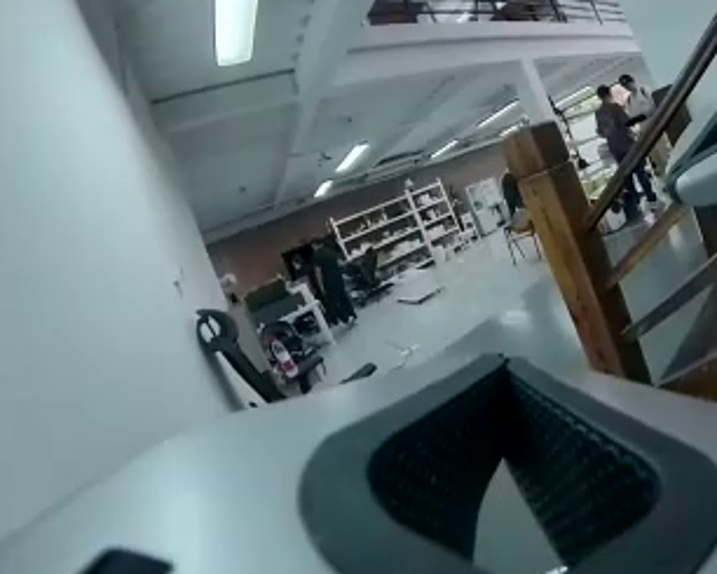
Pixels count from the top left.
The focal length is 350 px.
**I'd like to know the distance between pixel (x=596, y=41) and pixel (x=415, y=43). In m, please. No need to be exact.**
About 3.16 metres

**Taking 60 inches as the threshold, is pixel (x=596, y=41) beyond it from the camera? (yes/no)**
Yes

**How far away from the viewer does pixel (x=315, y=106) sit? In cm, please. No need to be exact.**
About 287 centimetres

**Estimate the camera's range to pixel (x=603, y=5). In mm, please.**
About 3683 millimetres

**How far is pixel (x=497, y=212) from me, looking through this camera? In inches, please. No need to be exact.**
About 224 inches

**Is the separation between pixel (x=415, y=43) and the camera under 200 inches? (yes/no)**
Yes

